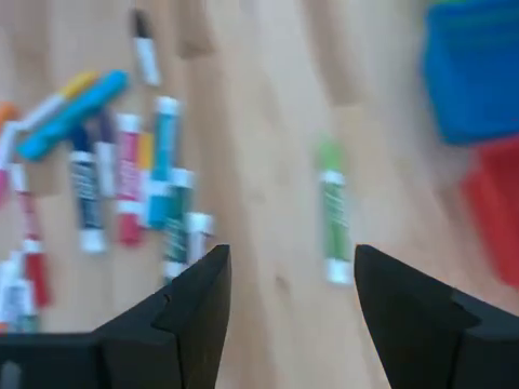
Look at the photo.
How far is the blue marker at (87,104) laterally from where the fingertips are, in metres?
Left by 0.174 m
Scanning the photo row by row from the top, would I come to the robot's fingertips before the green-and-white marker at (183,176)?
No
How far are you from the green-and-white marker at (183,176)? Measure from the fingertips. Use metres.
0.213 m
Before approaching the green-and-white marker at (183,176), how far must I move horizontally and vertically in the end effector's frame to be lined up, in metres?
Left by 0.077 m, down by 0.035 m
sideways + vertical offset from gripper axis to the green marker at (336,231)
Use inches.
Right by 2.2 in, down by 3.1 in
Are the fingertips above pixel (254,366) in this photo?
Yes
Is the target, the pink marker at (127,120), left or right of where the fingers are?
Left
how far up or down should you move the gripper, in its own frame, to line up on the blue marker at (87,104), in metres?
Up by 0.022 m
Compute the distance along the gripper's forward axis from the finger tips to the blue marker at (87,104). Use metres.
0.243 m
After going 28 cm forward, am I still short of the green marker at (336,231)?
No
